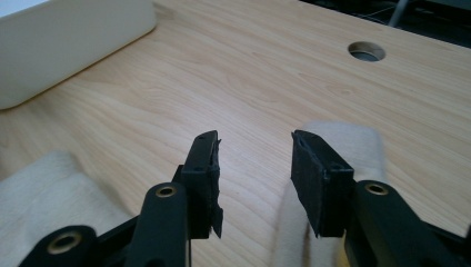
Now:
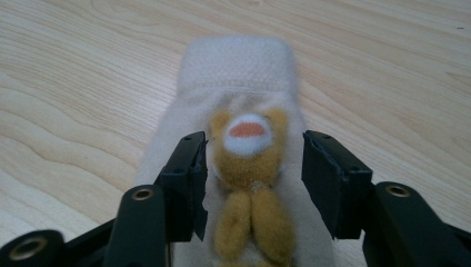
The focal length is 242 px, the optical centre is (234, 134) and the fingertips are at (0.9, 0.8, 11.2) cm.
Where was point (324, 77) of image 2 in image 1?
[404, 159]
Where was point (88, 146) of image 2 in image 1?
[237, 184]
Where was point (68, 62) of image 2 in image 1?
[218, 124]
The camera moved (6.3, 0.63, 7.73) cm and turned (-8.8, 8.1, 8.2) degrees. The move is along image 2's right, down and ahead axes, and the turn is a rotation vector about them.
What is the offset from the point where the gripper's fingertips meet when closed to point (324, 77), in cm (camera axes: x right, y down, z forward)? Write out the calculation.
Same point in image 1: (404, 159)
Lens distortion: small
Corrected for the turn = (404, 159) rotated by (8.8, -8.1, -8.2) degrees = (357, 101)
Shift in x = 357 - 324 = 33 px
Pixels from centre = 357 - 234 = 123 px
Depth = (focal length × move right - pixels from centre × move ahead) / shift = (242 × 6.3 - 123 × 7.73) / 33 = (1524.6 - 950.79) / 33 = 573.81 / 33 = 17.4 cm
Right of the camera = (x - centre x) × depth / focal length = (324 - 234) × 17.4 / 242 = 6.5 cm
Down from the camera = (y - centre y) × depth / focal length = (77 - 134) × 17.4 / 242 = -4.1 cm
From the fingertips = (right, down, depth) - fingertips = (6.5, -4.1, 17.4) - (0.9, 0.8, 11.2) = (5.6, -4.9, 6.2) cm
Would closing now pinch that exact spot? no
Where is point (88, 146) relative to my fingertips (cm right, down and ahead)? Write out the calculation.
Same point in image 1: (237, 184)
Lens distortion: small
Corrected for the turn = (237, 184) rotated by (8.8, -8.1, -8.2) degrees = (207, 148)
Shift in x = 207 - 88 = 119 px
Pixels from centre = 207 - 234 = -27 px
Depth = (focal length × move right - pixels from centre × move ahead) / shift = (242 × 6.3 - (-27) × 7.73) / 119 = (1524.6 - (-208.71)) / 119 = 1733.31 / 119 = 14.6 cm
Right of the camera = (x - centre x) × depth / focal length = (88 - 234) × 14.6 / 242 = -8.8 cm
Down from the camera = (y - centre y) × depth / focal length = (146 - 134) × 14.6 / 242 = 0.7 cm
From the fingertips = (right, down, depth) - fingertips = (-8.8, 0.7, 14.6) - (0.9, 0.8, 11.2) = (-9.7, -0.1, 3.4) cm
Would closing now pinch that exact spot? no
